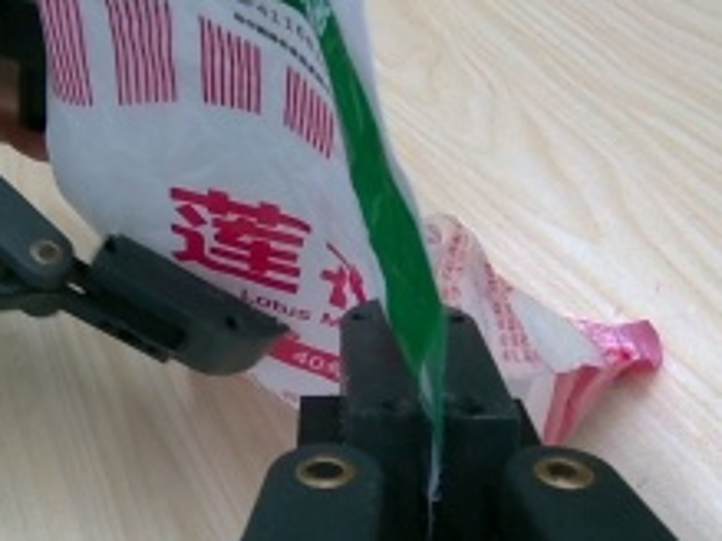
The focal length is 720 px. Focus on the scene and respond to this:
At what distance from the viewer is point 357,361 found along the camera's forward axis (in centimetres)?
9.0

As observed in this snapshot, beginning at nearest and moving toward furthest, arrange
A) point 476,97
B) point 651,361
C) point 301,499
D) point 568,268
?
point 301,499
point 651,361
point 568,268
point 476,97

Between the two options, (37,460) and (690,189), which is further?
(690,189)

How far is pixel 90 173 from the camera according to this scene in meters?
0.14

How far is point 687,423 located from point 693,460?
0.01 metres

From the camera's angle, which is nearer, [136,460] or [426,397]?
[426,397]

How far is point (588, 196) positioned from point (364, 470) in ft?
0.72

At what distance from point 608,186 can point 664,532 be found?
0.740 ft

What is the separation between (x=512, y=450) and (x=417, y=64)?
27.1 cm

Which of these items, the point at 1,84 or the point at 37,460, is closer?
the point at 1,84

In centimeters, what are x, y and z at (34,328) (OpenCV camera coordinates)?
(-12.5, 2.2, 26.8)

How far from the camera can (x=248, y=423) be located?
23.3cm

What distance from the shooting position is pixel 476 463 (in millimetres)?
77

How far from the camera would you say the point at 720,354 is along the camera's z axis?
0.23 m

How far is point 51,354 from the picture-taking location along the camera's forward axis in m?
0.26

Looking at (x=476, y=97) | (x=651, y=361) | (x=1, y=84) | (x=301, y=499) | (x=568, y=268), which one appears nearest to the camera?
(x=301, y=499)

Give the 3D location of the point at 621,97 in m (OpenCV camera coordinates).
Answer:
(0.105, -0.069, 0.296)

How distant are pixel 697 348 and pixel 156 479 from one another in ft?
0.58

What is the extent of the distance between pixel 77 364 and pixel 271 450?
0.275 ft

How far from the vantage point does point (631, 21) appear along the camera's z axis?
1.056 feet

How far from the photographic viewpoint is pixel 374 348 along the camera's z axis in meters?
0.09

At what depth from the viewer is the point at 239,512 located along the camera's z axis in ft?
0.71

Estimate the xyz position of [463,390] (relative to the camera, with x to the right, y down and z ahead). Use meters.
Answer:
(0.012, 0.014, 0.083)
